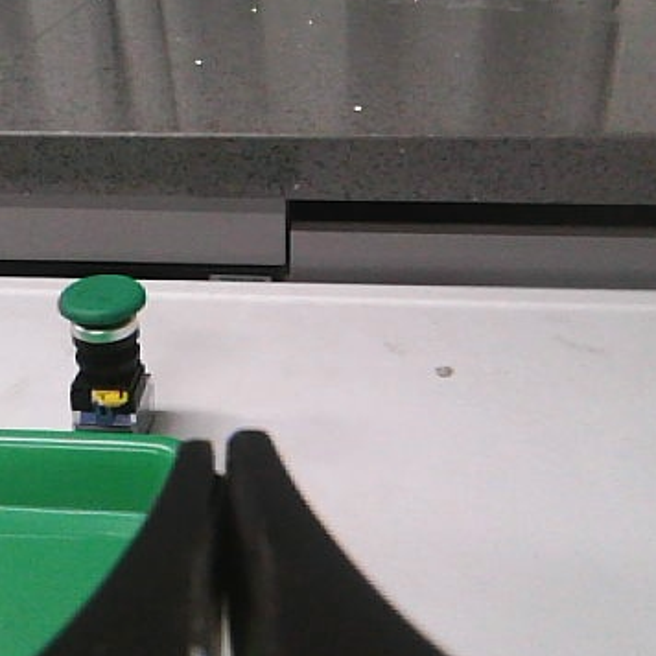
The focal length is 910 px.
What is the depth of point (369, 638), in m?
0.07
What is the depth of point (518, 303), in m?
0.53
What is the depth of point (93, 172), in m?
0.53
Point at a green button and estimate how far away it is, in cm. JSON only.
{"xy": [100, 301], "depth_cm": 38.6}
